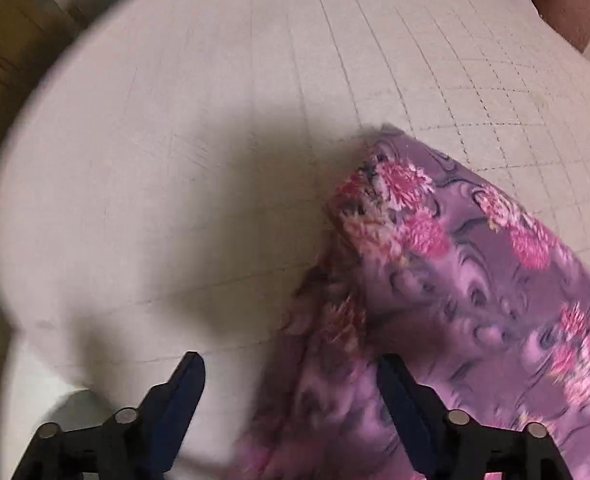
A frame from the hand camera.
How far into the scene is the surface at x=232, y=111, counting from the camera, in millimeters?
185 mm.

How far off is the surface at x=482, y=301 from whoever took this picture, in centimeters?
12.0 cm.

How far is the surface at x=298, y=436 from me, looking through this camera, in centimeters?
11.7 cm.

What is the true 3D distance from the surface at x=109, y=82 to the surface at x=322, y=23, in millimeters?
211 mm.

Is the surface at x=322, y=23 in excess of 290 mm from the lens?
No.

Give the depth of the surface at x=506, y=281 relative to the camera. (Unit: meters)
0.121 m.

